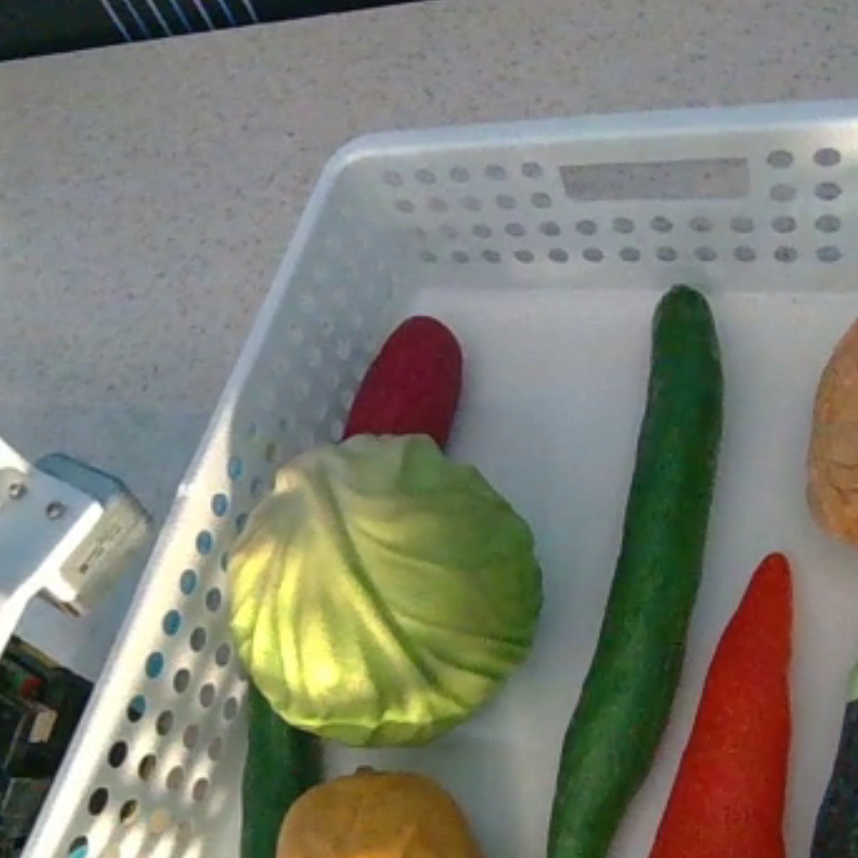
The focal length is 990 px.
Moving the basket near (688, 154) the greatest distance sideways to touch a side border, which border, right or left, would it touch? Left
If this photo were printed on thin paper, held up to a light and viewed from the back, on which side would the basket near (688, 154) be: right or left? Left
